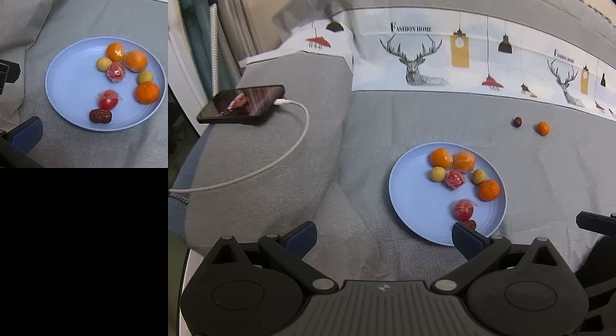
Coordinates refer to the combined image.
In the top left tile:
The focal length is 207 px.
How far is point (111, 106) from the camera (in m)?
0.308
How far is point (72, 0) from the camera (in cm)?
54.5
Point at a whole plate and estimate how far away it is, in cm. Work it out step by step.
Location: (70, 84)
Endpoints: (44, 84), (165, 84)
Size in the image = 165 − 44 = 121 px
True size ≈ 19.7 cm
Depth = focal length × true size ÷ size in the image = 207 × 19.7 ÷ 121 = 33.7 cm
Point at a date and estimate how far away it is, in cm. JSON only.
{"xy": [100, 116], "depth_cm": 29.4}
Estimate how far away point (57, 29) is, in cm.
46.2
